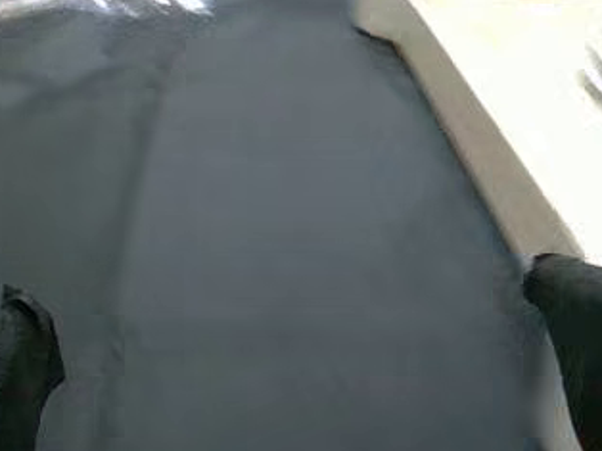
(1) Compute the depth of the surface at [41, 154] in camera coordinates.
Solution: Its depth is about 36.1 centimetres.
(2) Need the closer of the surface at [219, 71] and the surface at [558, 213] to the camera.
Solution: The nearer one is the surface at [558, 213].
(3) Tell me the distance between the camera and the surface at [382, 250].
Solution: Its depth is about 30.0 centimetres.
